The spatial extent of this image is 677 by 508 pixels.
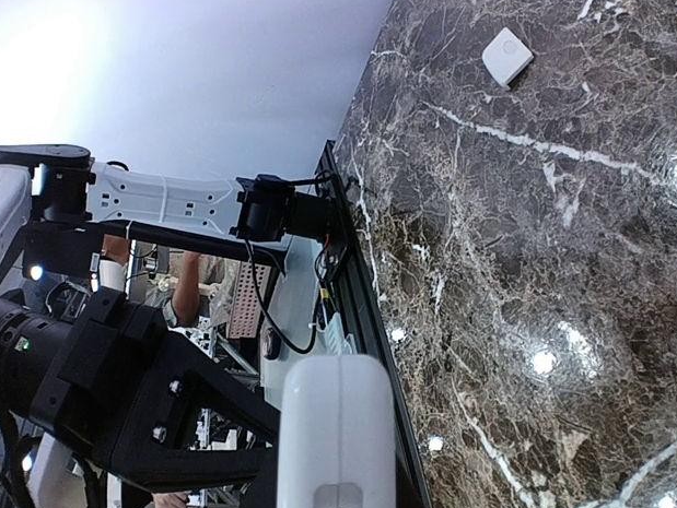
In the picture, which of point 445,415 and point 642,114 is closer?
point 642,114

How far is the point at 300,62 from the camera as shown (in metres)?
0.577

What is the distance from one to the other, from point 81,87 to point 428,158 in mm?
626

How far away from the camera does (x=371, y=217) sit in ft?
1.409

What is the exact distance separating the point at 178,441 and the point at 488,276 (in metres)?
0.198

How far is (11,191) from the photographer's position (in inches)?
10.06

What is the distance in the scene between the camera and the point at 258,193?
0.459 m

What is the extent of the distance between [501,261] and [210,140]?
583 mm

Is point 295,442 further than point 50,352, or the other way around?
point 50,352

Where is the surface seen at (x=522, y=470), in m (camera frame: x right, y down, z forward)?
(0.099, 0.115, 0.161)

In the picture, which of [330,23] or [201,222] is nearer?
[201,222]

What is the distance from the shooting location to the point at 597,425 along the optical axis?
129mm

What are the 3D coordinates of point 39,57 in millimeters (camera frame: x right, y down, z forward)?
(-547, -362, 469)

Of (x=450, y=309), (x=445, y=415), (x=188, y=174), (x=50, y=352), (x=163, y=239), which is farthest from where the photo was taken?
(x=163, y=239)

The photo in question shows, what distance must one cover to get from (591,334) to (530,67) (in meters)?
0.175

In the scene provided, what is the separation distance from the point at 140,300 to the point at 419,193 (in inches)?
37.00

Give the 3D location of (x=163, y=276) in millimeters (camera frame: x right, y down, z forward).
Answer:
(-517, 68, 1025)

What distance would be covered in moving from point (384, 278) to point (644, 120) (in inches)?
10.72

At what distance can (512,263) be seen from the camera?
209mm

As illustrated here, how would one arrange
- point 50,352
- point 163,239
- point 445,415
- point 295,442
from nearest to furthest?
point 295,442, point 50,352, point 445,415, point 163,239

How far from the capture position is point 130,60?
0.522 m

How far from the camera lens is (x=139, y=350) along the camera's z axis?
0.130 meters

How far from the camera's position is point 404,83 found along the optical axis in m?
0.403
